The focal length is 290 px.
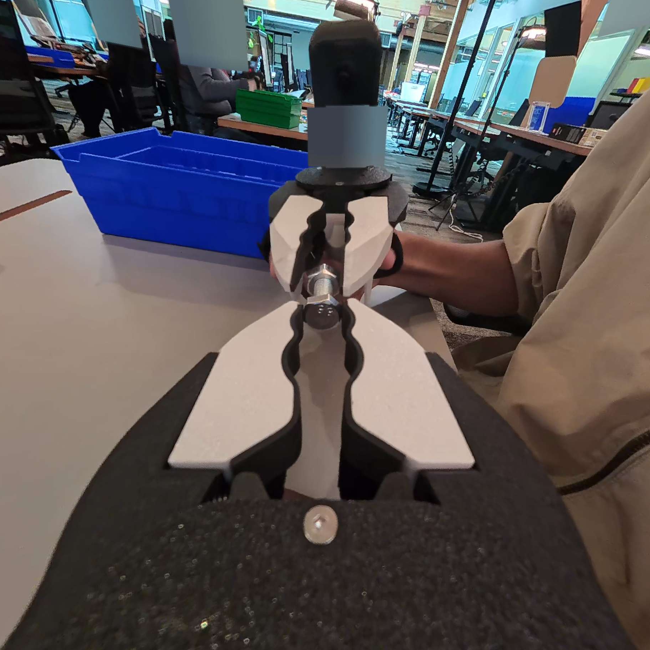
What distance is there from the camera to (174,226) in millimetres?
376

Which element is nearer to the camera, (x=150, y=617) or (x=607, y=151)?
(x=150, y=617)

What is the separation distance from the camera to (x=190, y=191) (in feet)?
1.106

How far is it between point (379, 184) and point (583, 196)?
0.232 m

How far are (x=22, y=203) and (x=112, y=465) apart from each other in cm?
59.3

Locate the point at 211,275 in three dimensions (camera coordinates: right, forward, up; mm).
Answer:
(-139, 354, 60)

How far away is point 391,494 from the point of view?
0.057 m

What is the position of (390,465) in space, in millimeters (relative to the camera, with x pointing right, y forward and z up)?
(15, 66, -32)

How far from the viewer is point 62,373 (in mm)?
225

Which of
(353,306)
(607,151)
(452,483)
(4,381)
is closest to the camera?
(452,483)

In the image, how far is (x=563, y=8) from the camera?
1.533 meters

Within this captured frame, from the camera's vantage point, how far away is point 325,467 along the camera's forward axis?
0.197m

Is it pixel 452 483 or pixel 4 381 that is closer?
pixel 452 483

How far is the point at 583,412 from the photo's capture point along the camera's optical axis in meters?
0.229

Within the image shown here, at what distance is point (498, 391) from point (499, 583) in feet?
1.031

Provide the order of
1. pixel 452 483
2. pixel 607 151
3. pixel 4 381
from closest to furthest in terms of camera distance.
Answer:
pixel 452 483, pixel 4 381, pixel 607 151

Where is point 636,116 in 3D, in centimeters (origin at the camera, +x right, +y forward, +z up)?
(27.3, 25.1, 18.3)

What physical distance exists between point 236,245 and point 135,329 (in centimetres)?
17.2

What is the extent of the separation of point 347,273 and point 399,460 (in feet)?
0.321

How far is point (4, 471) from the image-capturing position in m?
0.171

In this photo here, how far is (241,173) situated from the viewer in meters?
0.506

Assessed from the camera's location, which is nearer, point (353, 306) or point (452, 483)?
point (452, 483)

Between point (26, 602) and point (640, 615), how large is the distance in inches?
13.20
